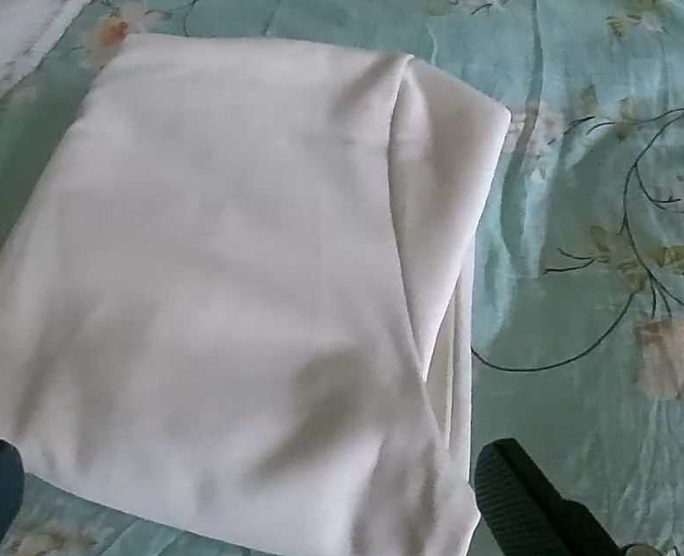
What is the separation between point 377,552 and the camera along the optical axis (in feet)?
0.550

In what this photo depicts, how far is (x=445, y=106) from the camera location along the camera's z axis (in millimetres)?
268

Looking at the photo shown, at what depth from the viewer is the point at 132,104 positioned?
0.884ft

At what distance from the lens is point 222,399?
0.628ft

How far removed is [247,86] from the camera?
27.9 cm

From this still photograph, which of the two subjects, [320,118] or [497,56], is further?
[497,56]

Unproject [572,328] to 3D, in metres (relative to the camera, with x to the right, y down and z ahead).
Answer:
(0.110, 0.023, 0.239)

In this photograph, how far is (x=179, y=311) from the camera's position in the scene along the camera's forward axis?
8.20 inches

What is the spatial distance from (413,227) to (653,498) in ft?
0.511

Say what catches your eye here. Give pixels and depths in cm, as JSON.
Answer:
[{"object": "white garment", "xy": [245, 289], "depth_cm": 21.9}]

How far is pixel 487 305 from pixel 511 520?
0.563ft

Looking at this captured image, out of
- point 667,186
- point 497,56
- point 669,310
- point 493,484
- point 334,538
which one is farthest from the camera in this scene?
point 497,56

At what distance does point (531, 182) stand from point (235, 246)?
18.3cm

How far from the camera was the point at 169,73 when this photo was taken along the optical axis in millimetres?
281

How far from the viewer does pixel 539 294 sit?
25.9cm

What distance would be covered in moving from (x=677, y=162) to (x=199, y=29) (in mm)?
400

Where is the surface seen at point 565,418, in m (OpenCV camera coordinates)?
(0.096, 0.057, 0.207)

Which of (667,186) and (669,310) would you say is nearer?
(669,310)
